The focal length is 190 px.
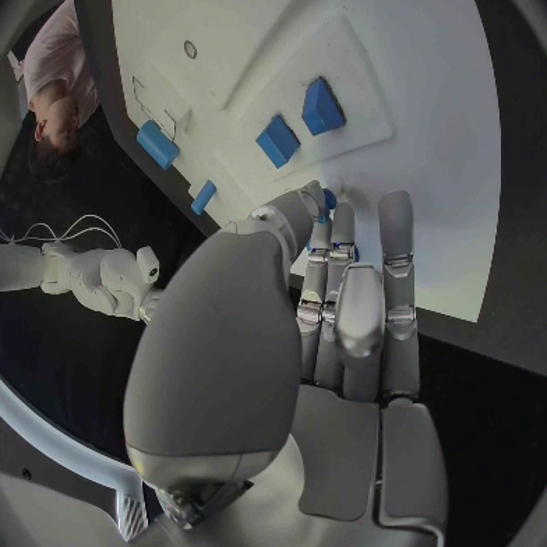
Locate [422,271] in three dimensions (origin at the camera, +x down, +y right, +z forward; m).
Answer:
(-0.001, 0.126, 0.133)

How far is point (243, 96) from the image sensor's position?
0.368 ft

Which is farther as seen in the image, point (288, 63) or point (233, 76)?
point (233, 76)

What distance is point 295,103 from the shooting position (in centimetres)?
9.0

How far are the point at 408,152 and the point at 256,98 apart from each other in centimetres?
9.2

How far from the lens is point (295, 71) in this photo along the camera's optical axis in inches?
2.93

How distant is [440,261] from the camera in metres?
0.112

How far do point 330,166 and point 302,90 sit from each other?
0.048 metres

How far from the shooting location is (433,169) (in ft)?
0.241

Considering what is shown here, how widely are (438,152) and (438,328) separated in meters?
0.212

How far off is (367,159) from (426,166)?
0.034 m

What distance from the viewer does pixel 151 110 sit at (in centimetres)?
16.0

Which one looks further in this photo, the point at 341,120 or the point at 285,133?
the point at 285,133

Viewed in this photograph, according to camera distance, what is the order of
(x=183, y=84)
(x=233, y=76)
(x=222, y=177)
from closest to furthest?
(x=233, y=76) → (x=183, y=84) → (x=222, y=177)

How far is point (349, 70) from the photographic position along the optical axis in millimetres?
61

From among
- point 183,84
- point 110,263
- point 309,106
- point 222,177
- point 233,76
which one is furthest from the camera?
point 110,263

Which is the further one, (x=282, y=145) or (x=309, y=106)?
(x=282, y=145)

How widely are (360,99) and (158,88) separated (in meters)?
0.180

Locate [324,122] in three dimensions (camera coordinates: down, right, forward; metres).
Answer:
(-0.054, 0.023, 0.073)

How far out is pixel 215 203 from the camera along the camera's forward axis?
0.286m

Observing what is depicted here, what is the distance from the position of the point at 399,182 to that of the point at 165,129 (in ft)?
0.753

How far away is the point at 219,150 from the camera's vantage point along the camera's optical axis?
180 millimetres

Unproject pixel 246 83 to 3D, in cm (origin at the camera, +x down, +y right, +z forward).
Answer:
(-10.0, -1.8, 10.1)
